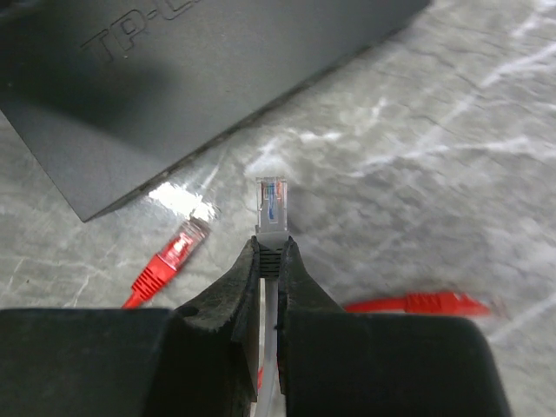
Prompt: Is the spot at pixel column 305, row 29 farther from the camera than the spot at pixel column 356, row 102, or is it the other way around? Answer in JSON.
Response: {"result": "spot at pixel column 356, row 102"}

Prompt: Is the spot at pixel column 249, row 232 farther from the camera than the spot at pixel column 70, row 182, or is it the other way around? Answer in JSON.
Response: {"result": "spot at pixel column 249, row 232"}

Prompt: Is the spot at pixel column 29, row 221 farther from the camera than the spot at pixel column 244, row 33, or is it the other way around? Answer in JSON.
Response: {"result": "spot at pixel column 29, row 221"}

